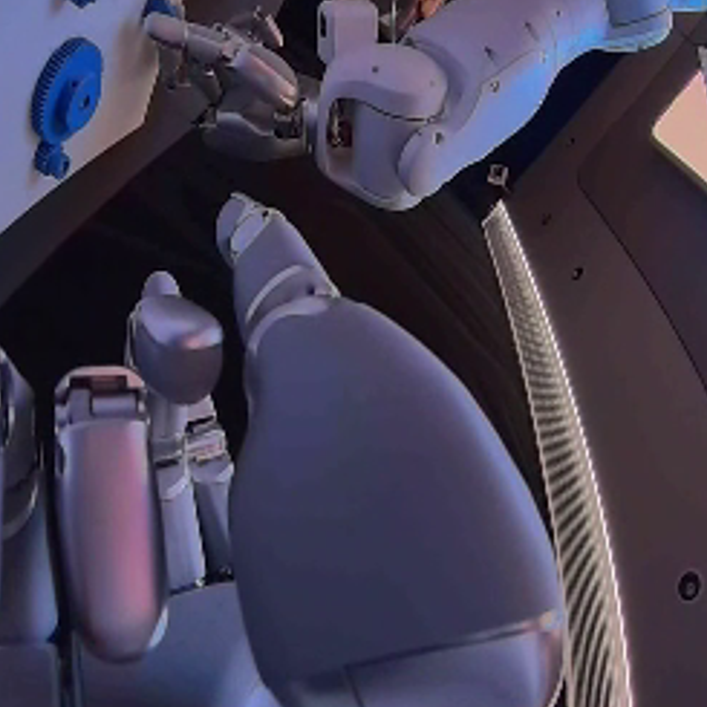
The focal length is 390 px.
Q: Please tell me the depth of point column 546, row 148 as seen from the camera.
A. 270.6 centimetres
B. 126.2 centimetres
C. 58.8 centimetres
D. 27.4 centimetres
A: A
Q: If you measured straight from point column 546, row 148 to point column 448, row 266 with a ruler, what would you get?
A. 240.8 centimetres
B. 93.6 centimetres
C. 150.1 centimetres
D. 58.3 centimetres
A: C
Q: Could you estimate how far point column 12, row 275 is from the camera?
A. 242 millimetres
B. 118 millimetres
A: A
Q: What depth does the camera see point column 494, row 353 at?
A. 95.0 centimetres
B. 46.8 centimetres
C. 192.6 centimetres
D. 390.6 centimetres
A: C
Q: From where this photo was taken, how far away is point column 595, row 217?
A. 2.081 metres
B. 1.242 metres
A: A
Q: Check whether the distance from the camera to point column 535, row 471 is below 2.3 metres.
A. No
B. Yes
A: B
